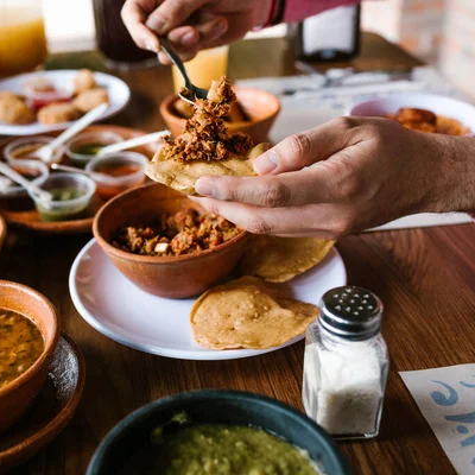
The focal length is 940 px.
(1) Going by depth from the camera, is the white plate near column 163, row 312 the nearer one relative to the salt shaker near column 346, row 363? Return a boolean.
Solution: False
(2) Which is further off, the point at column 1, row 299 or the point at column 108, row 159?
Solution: point at column 108, row 159
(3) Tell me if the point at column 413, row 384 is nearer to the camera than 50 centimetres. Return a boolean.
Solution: False
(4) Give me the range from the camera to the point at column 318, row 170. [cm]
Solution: 68.4
